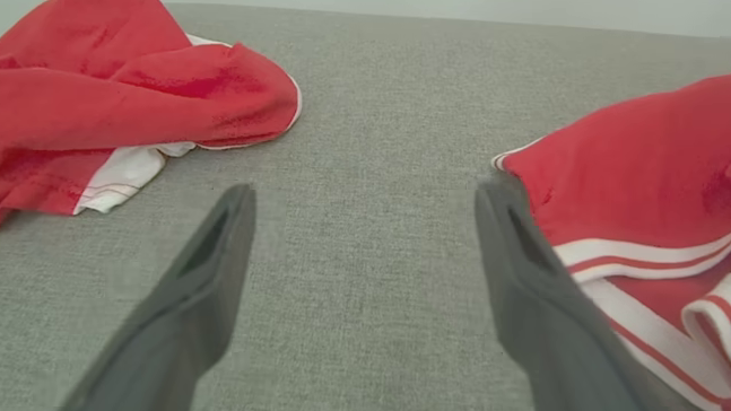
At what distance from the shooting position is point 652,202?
0.790 ft

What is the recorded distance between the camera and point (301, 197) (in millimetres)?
263

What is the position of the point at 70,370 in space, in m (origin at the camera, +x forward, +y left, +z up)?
(0.200, 0.108, -0.061)

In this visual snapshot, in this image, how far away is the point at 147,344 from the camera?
7.4 cm

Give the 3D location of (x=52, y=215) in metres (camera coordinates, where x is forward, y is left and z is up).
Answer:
(0.252, 0.146, -0.005)

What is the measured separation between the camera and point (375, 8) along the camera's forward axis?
2.089 feet

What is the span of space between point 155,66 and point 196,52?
21mm

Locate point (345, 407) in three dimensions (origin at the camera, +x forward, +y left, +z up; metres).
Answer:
(0.193, 0.007, -0.071)

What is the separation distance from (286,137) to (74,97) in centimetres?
10.5

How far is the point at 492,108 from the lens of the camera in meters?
0.32

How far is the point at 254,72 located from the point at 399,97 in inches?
3.73

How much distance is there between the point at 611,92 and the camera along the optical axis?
1.132 feet

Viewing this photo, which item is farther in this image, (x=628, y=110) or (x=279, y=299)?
(x=628, y=110)

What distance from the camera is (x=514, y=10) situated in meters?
0.62

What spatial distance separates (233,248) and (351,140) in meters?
0.21

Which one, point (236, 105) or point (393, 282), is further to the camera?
point (236, 105)

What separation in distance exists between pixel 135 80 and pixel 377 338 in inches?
6.79

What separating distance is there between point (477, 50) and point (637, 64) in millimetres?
113

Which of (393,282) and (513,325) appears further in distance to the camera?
(393,282)

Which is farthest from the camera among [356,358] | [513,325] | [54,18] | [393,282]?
[54,18]

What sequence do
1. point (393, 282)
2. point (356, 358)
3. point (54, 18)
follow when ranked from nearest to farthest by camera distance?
point (356, 358)
point (393, 282)
point (54, 18)

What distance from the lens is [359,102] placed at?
328 millimetres

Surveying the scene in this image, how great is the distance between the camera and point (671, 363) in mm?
204
